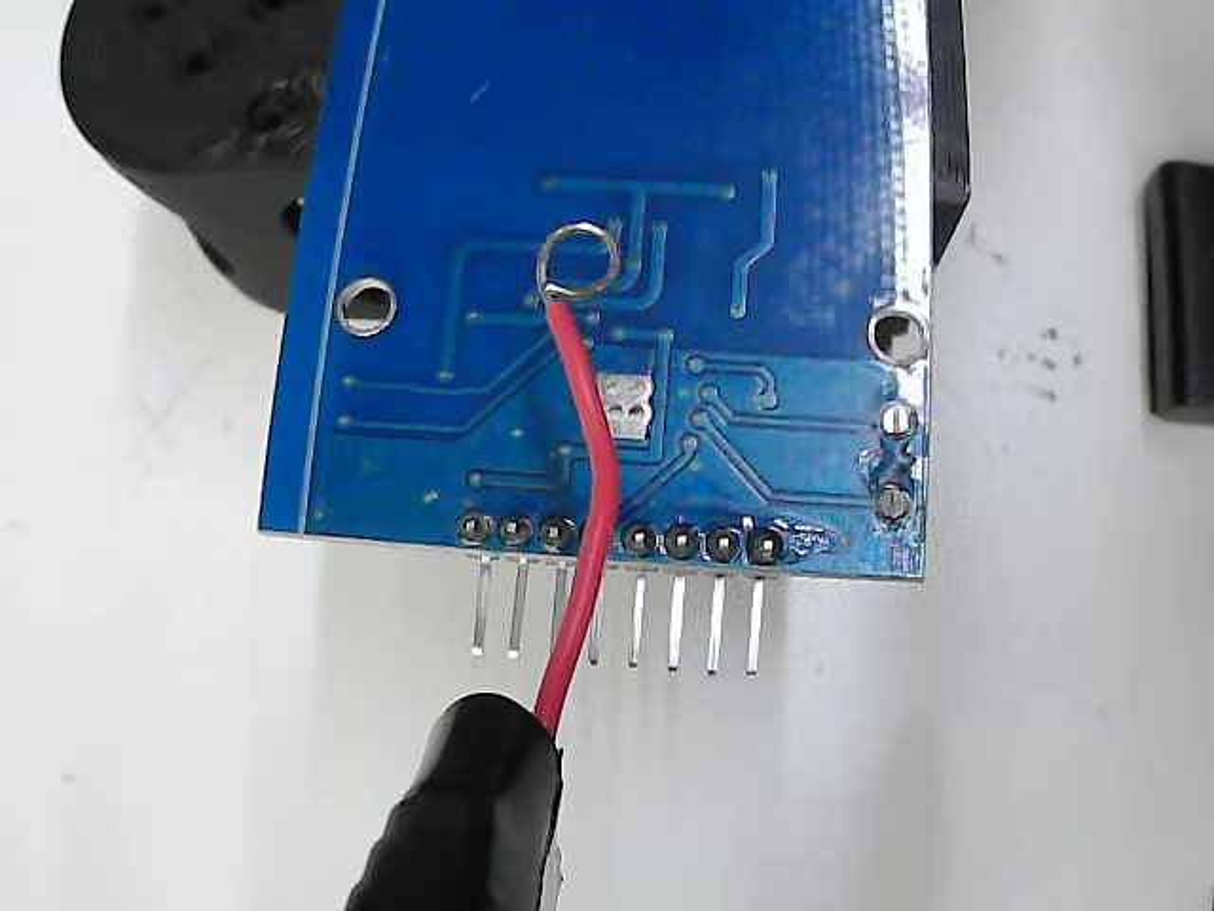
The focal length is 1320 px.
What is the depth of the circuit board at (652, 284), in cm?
18.1
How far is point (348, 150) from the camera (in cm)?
17.9
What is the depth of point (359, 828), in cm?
23.6
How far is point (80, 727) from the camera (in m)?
0.244
